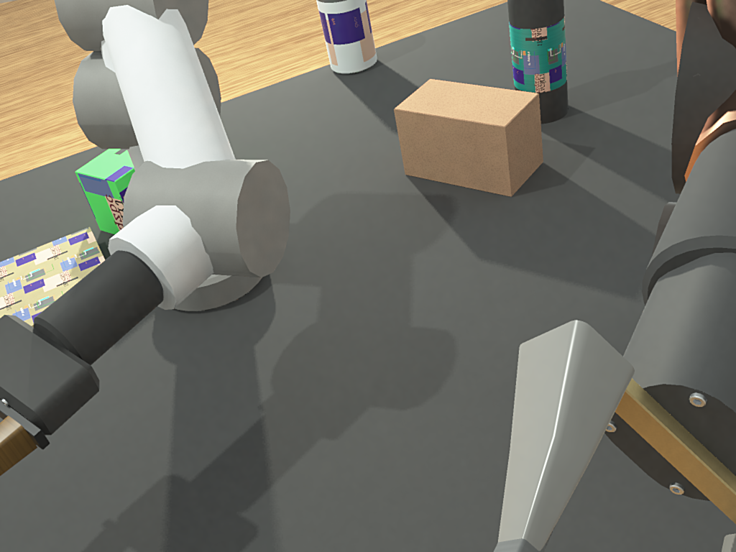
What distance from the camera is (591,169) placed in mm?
911

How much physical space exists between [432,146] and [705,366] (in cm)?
67.1

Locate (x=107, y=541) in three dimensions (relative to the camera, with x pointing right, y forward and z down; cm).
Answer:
(-18.9, 63.4, 19.3)

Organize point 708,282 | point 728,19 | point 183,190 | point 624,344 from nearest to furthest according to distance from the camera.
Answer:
point 708,282 < point 728,19 < point 183,190 < point 624,344

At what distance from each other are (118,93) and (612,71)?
2.064 feet

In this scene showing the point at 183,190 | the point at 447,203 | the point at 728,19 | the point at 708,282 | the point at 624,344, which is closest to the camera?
the point at 708,282

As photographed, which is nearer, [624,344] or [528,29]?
[624,344]

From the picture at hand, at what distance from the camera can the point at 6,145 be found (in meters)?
2.918

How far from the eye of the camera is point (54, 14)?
3.978 metres

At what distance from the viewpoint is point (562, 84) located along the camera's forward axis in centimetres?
98.5

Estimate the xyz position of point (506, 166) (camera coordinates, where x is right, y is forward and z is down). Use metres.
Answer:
(0.139, 0.876, -0.110)

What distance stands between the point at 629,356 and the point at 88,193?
776 millimetres

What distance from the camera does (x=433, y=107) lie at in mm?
906

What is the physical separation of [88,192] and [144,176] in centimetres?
34.9

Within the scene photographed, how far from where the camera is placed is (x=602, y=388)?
0.255 m

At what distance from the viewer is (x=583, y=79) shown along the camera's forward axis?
1074 millimetres

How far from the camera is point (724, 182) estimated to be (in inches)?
12.85

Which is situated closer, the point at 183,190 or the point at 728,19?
the point at 728,19

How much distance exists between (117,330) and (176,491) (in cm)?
14.8

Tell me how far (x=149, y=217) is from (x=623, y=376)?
1.407 feet

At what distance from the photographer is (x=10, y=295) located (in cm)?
87.2

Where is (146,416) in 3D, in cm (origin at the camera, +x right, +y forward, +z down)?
(-18.6, 73.2, 11.8)
